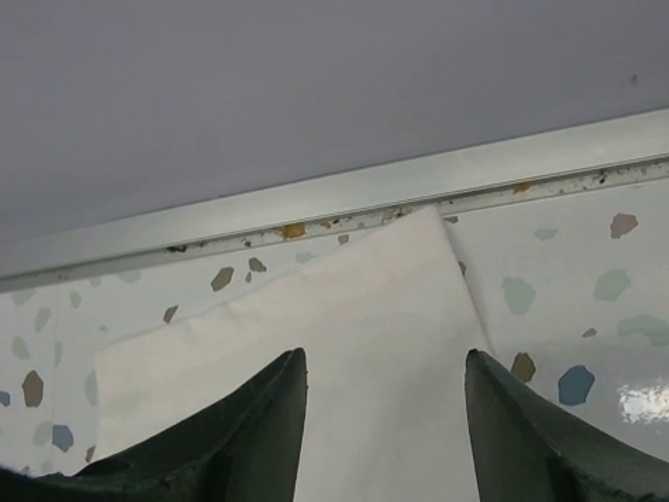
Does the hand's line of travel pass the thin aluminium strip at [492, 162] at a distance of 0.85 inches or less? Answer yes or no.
no
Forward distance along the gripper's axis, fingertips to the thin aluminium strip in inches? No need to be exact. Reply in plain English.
Looks like 4 inches.
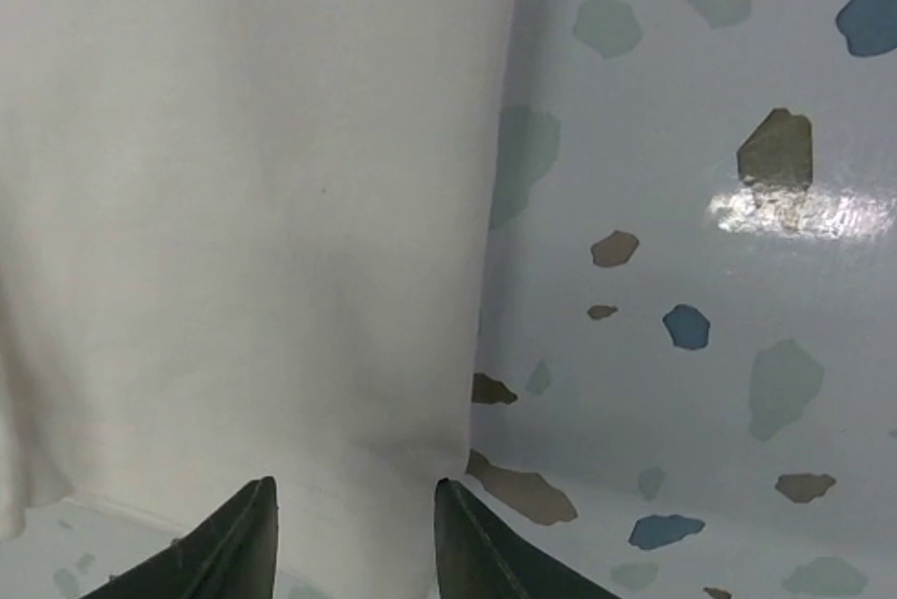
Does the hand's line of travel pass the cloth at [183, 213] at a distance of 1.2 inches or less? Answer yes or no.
no
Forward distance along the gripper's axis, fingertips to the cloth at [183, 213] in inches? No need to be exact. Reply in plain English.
Looks like 2 inches.
